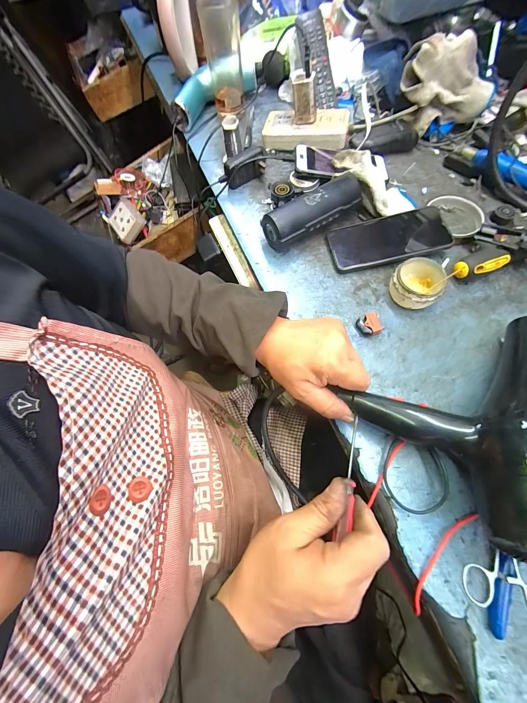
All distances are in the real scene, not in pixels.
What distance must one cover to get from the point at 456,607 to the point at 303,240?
45.1 centimetres

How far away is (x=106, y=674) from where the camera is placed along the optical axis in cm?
15.6

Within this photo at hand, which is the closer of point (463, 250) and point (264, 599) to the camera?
point (264, 599)

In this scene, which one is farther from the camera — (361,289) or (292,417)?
(292,417)

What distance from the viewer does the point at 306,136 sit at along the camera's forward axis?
479 mm

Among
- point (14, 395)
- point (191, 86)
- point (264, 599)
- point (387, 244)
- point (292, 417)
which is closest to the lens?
point (14, 395)

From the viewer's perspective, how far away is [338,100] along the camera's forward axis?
1.734ft

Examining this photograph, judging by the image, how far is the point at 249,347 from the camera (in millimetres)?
288

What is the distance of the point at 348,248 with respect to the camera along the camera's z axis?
0.393 metres

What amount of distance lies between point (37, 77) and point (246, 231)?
5.268 feet

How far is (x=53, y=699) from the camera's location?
13.5 cm

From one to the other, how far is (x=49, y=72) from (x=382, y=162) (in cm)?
168.7

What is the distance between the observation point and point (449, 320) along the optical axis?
1.162 ft

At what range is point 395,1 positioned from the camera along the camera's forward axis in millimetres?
473

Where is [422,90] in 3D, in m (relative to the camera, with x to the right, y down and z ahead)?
(0.259, -0.425, 0.440)

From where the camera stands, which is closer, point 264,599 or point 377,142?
point 264,599

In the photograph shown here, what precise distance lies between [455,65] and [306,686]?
3.076ft

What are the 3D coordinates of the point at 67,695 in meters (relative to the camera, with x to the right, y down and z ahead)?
(-0.101, 0.178, 0.140)

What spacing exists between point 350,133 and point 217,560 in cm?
67.3

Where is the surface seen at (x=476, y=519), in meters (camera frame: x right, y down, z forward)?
(0.207, 0.163, 0.263)

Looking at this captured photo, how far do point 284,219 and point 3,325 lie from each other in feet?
1.108

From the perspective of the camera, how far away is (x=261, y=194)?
18.49 inches

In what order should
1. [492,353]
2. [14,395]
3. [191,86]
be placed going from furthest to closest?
[191,86] > [492,353] > [14,395]
